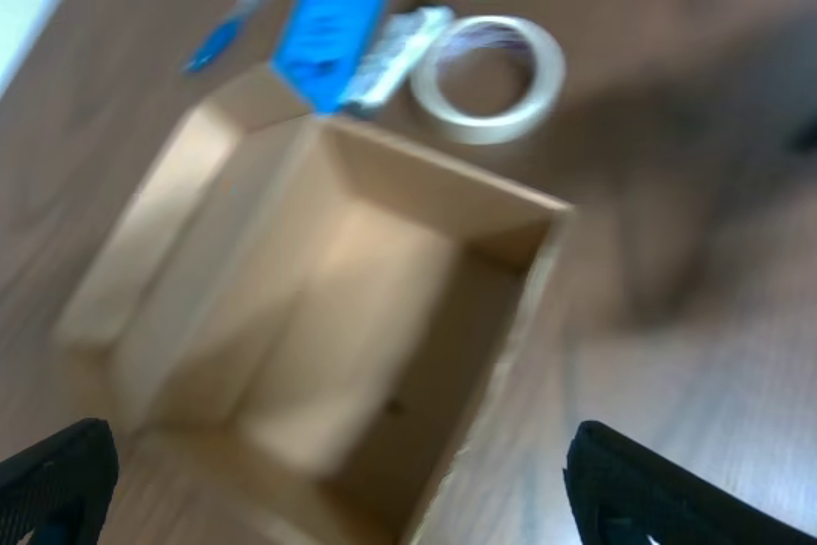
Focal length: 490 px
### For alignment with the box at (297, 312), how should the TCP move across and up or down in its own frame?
Left by 28 millimeters, then down by 103 millimeters.

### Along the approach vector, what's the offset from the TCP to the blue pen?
Approx. 396 millimeters.

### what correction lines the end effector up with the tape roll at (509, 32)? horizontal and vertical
Right by 128 millimeters, then up by 74 millimeters.

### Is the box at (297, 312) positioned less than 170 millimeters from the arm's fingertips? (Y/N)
N.

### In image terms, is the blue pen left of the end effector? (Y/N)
Y.

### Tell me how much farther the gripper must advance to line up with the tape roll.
Approx. 340 millimeters.

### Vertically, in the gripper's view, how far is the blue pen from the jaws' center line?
Up by 71 millimeters.

